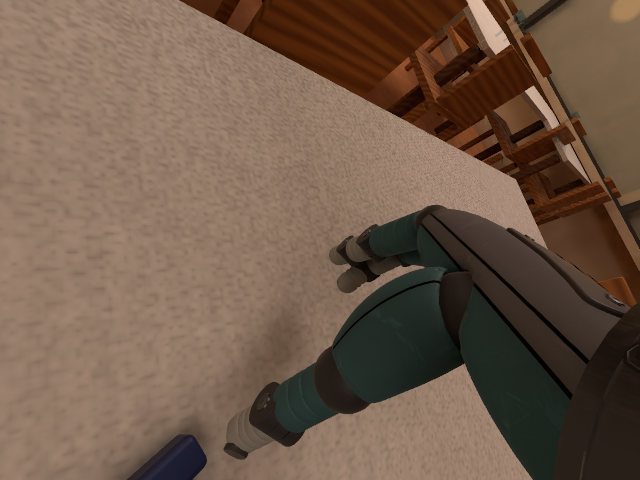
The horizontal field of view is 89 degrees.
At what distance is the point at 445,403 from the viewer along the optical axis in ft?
0.853

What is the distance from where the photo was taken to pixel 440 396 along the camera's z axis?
25.9 cm

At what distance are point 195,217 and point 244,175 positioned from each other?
0.048 m

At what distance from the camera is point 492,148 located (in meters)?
2.769

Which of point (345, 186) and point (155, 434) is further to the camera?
point (345, 186)

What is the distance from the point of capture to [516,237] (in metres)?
0.082

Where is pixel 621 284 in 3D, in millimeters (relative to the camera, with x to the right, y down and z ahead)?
(752, 111, 814)

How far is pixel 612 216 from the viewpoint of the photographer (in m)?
3.052

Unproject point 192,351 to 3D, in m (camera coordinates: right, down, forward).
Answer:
(-0.057, 0.050, 0.147)

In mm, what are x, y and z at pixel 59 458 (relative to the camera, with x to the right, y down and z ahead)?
(-85, 72, 107)

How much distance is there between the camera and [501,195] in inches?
24.84

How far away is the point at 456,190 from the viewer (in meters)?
0.467

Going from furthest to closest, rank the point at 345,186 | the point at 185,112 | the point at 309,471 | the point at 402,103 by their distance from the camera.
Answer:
1. the point at 402,103
2. the point at 345,186
3. the point at 185,112
4. the point at 309,471

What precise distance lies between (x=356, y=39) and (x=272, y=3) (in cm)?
22.7

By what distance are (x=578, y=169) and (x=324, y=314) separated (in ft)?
10.687

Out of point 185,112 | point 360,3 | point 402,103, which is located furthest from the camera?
point 402,103

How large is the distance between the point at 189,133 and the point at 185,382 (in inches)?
5.30

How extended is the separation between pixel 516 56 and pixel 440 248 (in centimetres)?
176.9

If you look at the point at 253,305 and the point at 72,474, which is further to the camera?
the point at 253,305

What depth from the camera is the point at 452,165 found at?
0.497 metres

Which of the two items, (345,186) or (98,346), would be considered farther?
(345,186)

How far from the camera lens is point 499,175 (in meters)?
0.683

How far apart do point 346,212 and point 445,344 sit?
20.0 cm
